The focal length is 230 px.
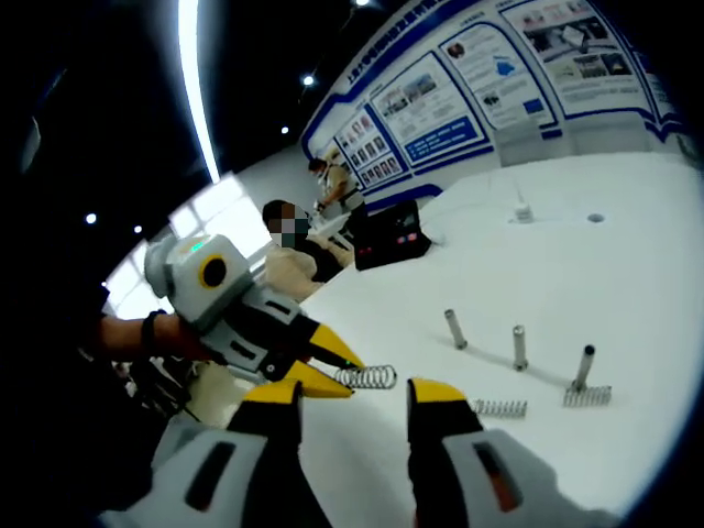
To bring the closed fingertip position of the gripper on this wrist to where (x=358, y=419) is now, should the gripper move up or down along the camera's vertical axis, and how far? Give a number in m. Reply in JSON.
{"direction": "down", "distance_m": 0.118}

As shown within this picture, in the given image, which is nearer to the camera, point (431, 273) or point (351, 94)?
point (431, 273)

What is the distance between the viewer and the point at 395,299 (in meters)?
0.443

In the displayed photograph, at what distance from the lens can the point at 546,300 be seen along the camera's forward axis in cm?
22.1

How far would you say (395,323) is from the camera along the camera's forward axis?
1.235ft

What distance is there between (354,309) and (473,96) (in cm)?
219.5

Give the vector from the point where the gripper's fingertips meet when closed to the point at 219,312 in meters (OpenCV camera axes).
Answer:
(-0.119, -0.028, 0.044)

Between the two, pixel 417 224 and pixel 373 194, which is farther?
pixel 373 194

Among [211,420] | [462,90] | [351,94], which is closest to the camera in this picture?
[462,90]

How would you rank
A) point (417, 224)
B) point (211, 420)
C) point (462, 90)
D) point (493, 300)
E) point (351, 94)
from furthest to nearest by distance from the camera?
point (351, 94) → point (211, 420) → point (462, 90) → point (417, 224) → point (493, 300)

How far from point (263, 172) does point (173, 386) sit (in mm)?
4034

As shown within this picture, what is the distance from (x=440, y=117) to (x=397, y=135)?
690 mm

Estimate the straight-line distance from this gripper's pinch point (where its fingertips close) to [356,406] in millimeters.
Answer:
175

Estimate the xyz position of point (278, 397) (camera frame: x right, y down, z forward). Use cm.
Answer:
(-3.2, 5.3, 8.4)

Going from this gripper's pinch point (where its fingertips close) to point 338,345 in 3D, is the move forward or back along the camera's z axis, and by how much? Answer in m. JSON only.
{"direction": "forward", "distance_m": 0.041}

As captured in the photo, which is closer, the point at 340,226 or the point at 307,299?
the point at 307,299

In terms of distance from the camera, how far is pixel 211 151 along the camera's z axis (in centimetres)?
229.2

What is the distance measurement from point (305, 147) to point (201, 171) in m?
2.128

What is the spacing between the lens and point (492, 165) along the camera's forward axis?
71.28 inches

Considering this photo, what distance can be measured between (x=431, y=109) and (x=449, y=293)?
2368mm

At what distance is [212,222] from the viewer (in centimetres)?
366.1

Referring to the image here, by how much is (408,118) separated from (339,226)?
1.523 meters

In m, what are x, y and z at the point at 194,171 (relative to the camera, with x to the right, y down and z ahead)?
(-2.939, -1.852, 3.156)

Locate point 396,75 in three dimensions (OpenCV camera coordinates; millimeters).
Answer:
(445, -2141, 1797)

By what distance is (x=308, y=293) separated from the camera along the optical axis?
98.7 cm

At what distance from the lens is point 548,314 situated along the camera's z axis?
0.205 metres

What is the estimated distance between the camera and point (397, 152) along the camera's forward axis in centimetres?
265.3
